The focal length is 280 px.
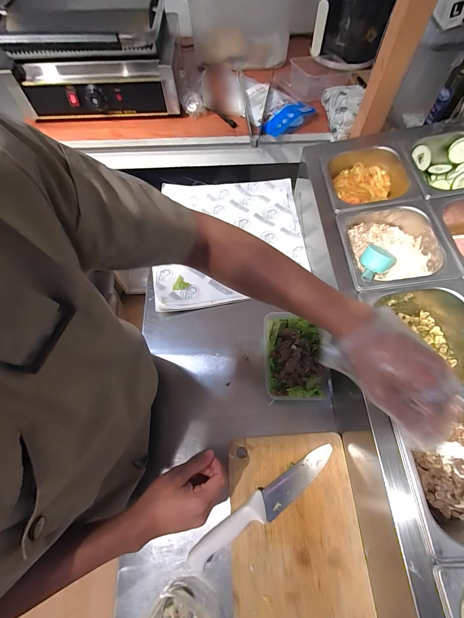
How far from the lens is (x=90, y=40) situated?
0.654 metres

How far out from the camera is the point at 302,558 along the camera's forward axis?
0.390 metres

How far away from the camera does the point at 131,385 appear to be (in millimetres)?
358

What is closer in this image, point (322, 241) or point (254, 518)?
point (254, 518)

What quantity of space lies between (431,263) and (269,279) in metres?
0.353

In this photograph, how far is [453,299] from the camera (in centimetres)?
42.4

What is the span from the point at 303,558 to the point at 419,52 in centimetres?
99.5

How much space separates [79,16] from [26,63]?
7.31 inches

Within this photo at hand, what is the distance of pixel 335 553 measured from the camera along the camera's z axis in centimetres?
38.6

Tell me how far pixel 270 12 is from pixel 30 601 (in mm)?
1326

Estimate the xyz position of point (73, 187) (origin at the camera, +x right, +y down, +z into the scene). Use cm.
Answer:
(-11.8, -8.9, 21.9)

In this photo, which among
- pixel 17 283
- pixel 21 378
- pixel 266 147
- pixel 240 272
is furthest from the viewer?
pixel 266 147

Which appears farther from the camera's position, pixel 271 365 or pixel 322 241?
pixel 322 241

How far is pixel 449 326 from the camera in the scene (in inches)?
17.87

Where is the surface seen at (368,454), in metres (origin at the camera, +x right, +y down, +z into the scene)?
(0.235, 0.251, 0.446)

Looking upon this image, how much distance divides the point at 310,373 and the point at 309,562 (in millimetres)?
287

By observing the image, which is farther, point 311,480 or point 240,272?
point 311,480

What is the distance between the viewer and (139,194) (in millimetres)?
273

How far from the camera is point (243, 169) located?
35.69 inches

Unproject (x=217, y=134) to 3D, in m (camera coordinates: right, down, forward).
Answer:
(-0.037, -0.482, 0.812)

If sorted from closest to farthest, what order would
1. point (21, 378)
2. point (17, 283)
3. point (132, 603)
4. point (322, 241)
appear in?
point (17, 283) → point (21, 378) → point (132, 603) → point (322, 241)

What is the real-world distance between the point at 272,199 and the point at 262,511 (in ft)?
2.306

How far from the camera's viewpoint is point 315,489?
43.0 cm
